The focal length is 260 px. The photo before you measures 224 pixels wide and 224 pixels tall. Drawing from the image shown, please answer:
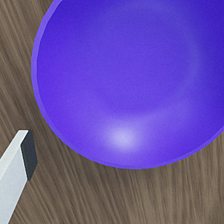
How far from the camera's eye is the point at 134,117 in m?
0.196

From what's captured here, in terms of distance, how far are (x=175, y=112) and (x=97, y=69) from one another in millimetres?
65

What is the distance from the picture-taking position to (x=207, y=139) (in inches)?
6.96

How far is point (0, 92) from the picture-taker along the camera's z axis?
187 millimetres

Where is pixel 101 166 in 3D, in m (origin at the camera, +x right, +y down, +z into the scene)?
(-0.009, 0.047, 0.223)

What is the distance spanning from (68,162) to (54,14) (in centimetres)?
12.5

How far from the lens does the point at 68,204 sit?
24.1 cm

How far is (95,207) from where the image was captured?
0.245 m

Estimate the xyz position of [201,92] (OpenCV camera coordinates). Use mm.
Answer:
(63, -14, 183)

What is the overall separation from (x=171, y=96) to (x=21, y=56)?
0.359ft

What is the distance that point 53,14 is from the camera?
0.135m

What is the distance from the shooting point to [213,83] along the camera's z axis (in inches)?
6.95

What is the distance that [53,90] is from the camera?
0.165 meters

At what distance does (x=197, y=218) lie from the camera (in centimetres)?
26.0

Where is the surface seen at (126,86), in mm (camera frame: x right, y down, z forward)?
(10, -18, 186)
